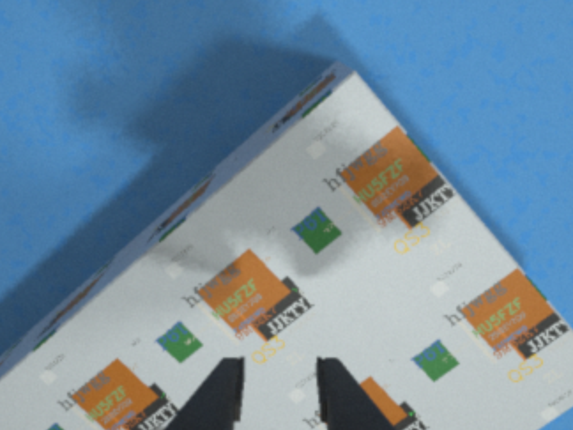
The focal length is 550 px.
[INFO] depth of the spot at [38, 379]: 19.6 centimetres
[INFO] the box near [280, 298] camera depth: 18.4 centimetres
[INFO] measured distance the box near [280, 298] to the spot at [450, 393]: 6.8 centimetres
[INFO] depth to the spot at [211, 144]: 24.2 centimetres
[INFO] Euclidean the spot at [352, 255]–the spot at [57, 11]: 16.2 centimetres
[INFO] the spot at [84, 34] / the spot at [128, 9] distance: 2.2 centimetres
